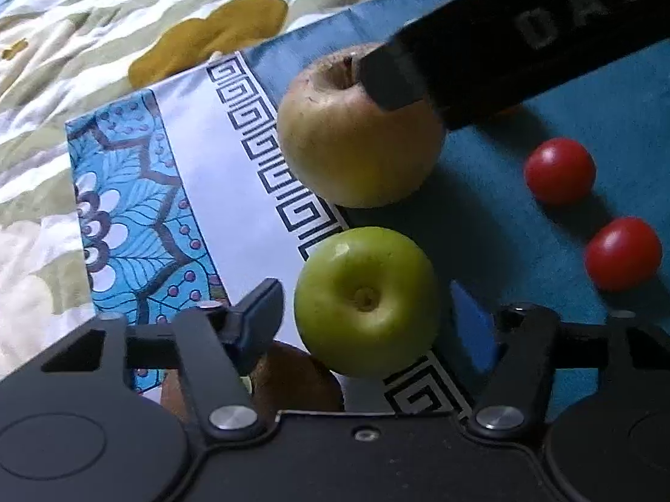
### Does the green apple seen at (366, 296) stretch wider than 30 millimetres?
Yes

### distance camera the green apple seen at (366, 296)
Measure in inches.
It's 5.2 inches away.

